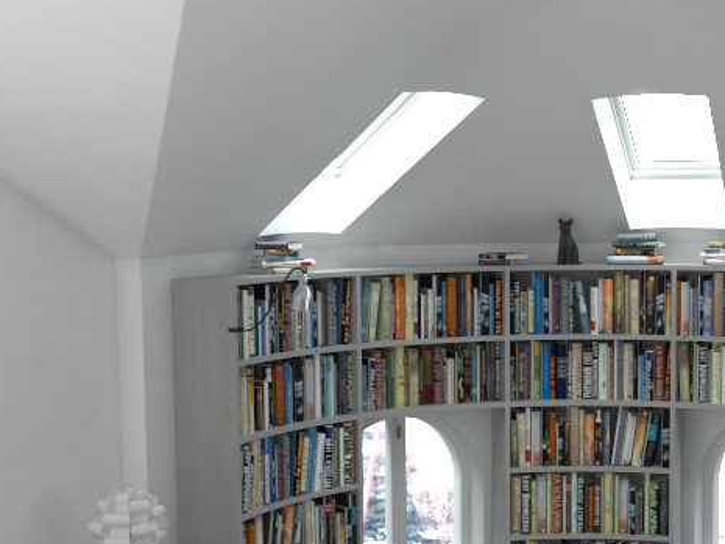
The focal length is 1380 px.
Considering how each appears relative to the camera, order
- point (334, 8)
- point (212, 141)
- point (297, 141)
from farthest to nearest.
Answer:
point (297, 141)
point (212, 141)
point (334, 8)

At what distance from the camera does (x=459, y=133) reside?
22.9ft

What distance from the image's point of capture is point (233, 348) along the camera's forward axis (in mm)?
6664

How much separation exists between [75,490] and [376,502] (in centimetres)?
2039

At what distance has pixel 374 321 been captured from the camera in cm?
750

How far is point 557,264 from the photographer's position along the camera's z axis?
7.77 meters

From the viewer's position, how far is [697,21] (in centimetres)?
614

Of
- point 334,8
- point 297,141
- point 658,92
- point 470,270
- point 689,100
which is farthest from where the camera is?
point 689,100

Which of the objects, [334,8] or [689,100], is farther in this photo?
[689,100]

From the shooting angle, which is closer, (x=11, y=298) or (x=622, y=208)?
(x=11, y=298)

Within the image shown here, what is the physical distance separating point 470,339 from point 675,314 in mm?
1155

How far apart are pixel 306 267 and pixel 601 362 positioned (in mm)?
1836

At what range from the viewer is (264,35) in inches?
187

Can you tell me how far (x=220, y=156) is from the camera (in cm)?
575

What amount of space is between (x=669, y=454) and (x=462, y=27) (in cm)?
302

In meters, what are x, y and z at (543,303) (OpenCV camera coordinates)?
(1.03, 0.18, 7.83)

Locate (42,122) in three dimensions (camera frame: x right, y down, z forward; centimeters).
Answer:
(-116, -54, 516)

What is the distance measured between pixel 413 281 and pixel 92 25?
3.54 m

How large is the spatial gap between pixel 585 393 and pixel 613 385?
7.9 inches

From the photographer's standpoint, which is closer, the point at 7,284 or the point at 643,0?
the point at 7,284

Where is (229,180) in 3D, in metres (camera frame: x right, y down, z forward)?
(-0.58, -0.40, 6.14)

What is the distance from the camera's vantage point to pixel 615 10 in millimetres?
6271

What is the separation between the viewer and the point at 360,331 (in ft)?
24.3
